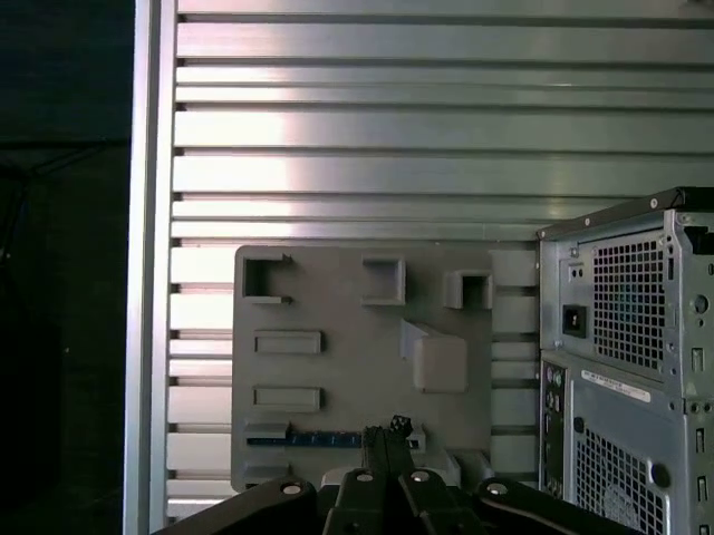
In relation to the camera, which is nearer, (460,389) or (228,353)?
(460,389)

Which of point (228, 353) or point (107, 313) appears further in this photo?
point (107, 313)

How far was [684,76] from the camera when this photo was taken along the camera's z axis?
1.270 ft

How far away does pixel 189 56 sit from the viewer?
388 millimetres

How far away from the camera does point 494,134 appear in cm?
38.5

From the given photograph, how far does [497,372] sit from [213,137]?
32.0cm

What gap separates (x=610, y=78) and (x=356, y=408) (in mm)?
364

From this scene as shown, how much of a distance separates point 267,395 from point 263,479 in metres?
0.07

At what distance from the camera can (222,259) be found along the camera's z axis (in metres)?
0.38

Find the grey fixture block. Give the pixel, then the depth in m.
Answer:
(336, 280), 0.373 m

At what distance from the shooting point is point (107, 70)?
1220 millimetres

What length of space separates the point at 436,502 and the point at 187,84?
0.40 m

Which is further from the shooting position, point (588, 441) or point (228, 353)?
point (228, 353)

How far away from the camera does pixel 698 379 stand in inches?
8.18

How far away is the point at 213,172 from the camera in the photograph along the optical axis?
0.39 meters

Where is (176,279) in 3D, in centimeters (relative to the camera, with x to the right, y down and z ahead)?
(-15.4, 0.5, 38.1)

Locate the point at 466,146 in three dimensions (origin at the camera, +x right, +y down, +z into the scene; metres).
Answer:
(0.097, -0.111, 0.385)

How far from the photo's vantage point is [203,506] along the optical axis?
0.37 meters
